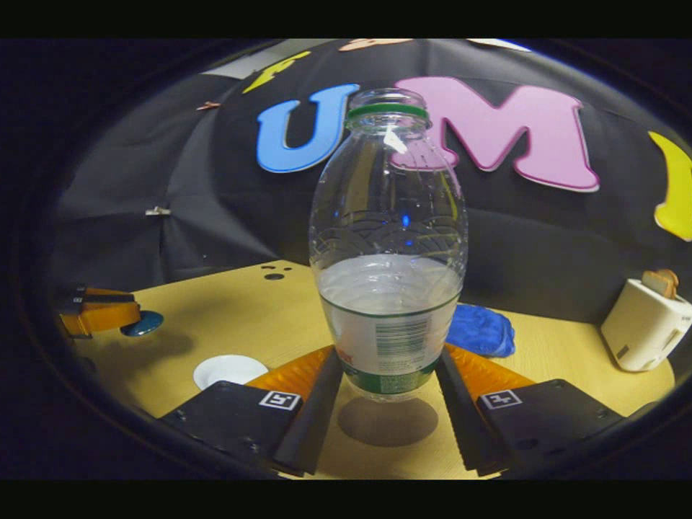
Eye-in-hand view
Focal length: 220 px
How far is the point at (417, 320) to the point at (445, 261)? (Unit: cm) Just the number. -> 2.9
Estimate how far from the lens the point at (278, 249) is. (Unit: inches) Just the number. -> 28.2
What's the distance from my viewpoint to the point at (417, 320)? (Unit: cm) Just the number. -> 8.1
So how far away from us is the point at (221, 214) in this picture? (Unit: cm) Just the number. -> 63.9
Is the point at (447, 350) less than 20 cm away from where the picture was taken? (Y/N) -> Y.
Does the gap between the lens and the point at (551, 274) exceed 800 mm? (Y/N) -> N.
